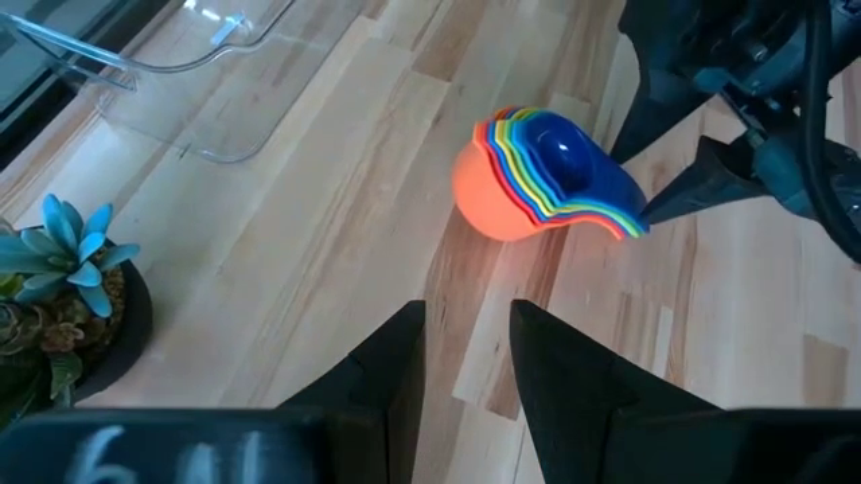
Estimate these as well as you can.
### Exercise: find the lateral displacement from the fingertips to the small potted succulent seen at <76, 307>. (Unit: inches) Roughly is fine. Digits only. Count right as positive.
-7

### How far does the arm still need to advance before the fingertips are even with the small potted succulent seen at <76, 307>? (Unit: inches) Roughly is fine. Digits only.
3

